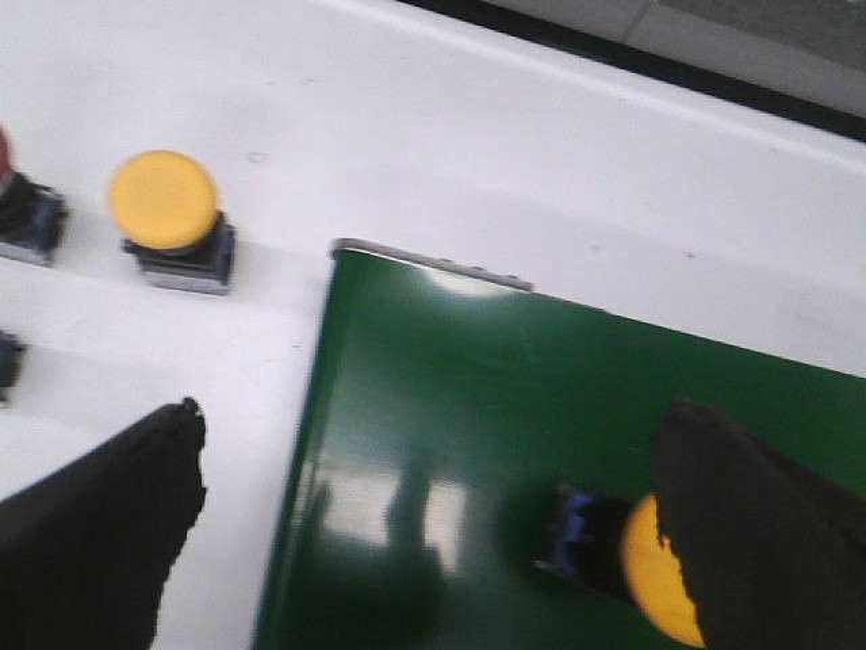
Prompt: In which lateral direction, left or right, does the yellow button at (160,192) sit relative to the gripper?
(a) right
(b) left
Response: b

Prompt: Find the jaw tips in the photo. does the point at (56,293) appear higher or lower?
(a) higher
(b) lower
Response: a

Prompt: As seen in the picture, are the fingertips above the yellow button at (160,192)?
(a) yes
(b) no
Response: b

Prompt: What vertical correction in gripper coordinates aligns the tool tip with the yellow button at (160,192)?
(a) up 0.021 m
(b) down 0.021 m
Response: a

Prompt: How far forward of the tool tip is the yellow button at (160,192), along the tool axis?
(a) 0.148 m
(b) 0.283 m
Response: a

